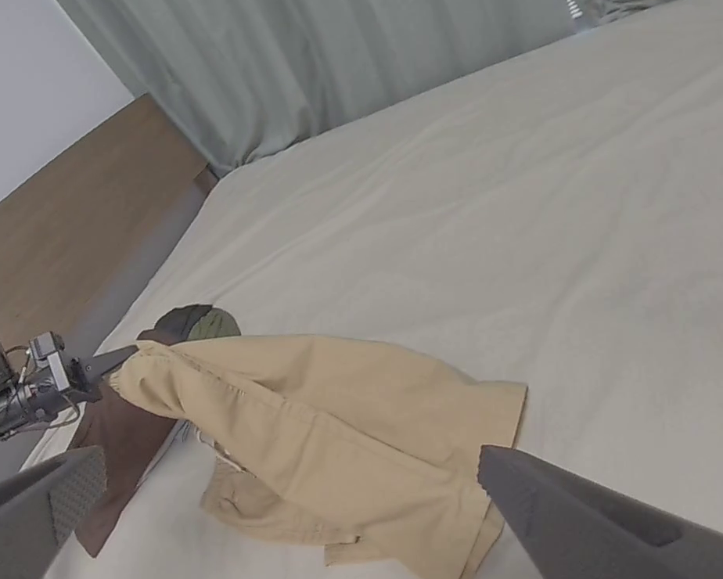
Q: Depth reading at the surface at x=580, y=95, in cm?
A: 77.0 cm.
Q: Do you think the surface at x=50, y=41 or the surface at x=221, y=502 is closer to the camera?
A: The surface at x=221, y=502.
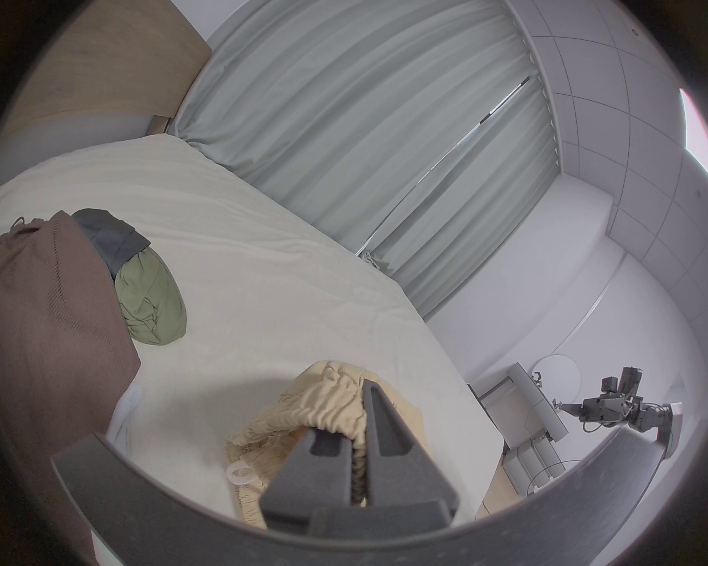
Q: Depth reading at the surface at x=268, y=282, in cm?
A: 44.5 cm.
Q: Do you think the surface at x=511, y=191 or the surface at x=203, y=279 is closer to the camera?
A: The surface at x=203, y=279.
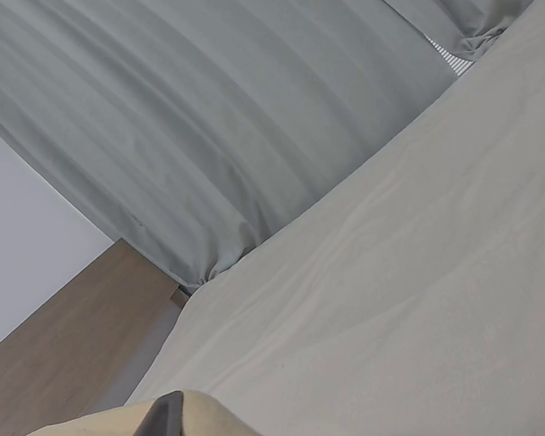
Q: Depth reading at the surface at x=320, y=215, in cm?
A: 94.7 cm.
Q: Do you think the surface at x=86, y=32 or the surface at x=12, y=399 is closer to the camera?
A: The surface at x=12, y=399.
